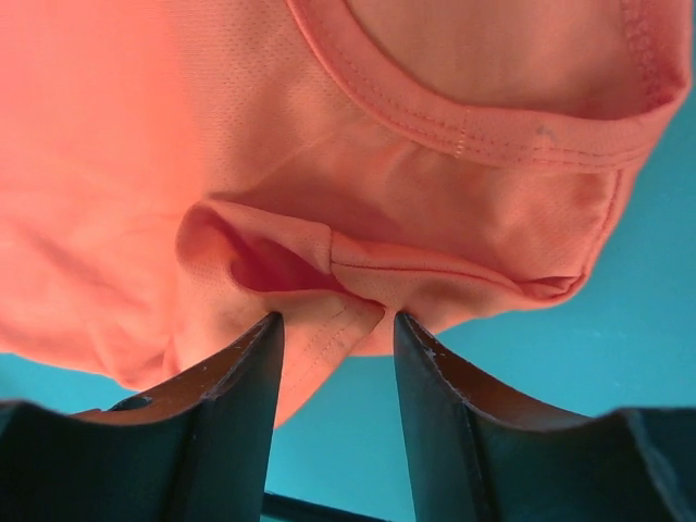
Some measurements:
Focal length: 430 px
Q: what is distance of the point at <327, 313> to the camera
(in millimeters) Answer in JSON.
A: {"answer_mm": 146}
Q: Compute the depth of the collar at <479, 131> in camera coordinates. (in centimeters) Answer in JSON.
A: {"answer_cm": 11.3}
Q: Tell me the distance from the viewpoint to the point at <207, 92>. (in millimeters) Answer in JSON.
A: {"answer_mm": 134}
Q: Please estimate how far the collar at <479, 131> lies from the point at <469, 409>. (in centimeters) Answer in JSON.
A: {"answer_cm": 7.5}
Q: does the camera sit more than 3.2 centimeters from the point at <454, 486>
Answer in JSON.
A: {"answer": true}
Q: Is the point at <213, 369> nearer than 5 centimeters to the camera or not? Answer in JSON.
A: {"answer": false}
